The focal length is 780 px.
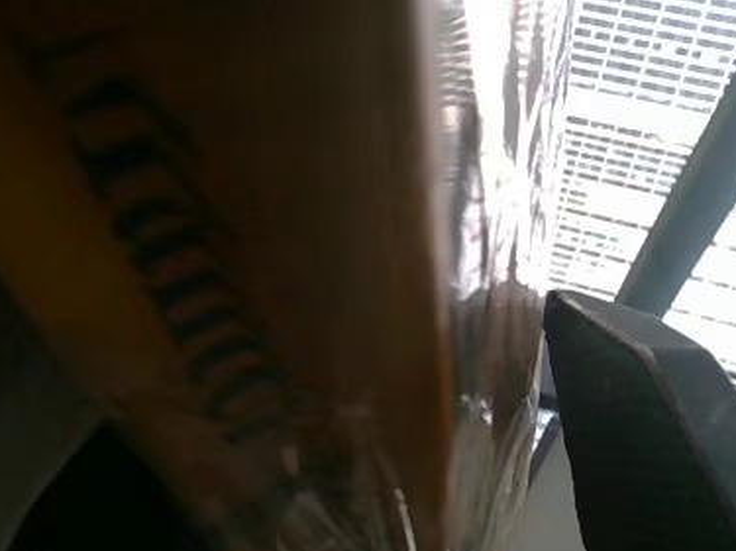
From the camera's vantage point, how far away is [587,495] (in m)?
0.084

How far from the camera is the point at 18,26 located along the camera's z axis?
0.041 metres

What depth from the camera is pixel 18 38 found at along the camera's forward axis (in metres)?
0.041

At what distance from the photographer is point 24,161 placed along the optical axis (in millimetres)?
47

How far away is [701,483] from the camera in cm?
6.6

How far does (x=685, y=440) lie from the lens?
2.68 inches

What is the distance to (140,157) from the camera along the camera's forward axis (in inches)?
1.82

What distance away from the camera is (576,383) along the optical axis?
8.8 centimetres
